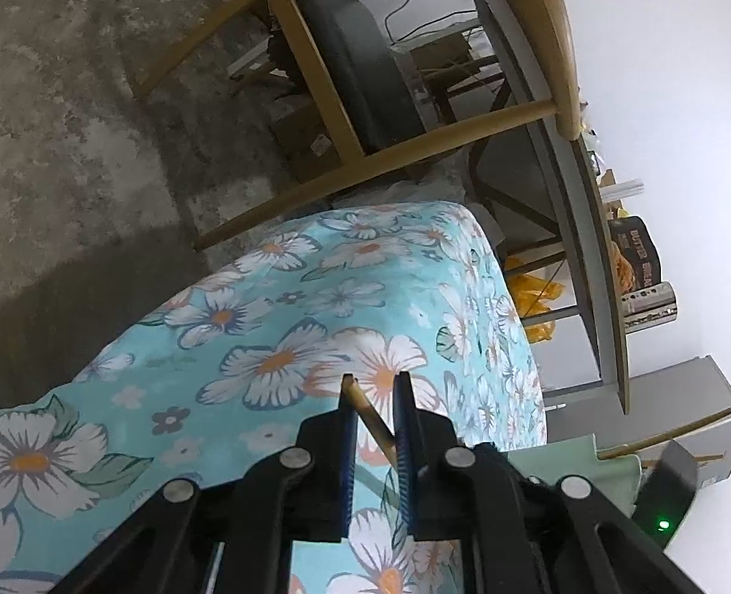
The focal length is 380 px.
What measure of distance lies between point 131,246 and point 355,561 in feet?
2.03

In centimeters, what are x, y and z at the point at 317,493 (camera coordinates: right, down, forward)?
(-1.0, 4.1, 7.0)

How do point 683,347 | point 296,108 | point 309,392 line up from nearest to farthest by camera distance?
1. point 309,392
2. point 296,108
3. point 683,347

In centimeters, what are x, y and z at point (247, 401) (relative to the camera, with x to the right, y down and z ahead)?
(-4.8, 4.2, 14.3)

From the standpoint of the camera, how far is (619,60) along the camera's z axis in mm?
1354

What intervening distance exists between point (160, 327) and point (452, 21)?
4.827 ft

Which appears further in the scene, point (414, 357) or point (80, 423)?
point (414, 357)

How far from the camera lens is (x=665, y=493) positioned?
0.11 meters

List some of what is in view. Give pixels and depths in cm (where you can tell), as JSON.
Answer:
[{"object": "grey shelf", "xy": [600, 252], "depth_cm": 66.4}, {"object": "wooden chopstick", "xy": [366, 415]}, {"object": "floral tablecloth", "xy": [260, 361], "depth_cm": 17.2}]

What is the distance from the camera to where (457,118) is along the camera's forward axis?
1602 millimetres

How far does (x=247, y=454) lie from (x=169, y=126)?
2.542 feet

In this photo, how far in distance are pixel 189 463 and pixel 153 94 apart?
802 mm

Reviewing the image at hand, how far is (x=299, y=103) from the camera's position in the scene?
3.664 ft

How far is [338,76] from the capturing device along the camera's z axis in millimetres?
474

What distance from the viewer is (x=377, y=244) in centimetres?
30.0

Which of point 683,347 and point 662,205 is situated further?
point 683,347

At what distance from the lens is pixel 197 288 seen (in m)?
0.25

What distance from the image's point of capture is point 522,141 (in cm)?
148.9
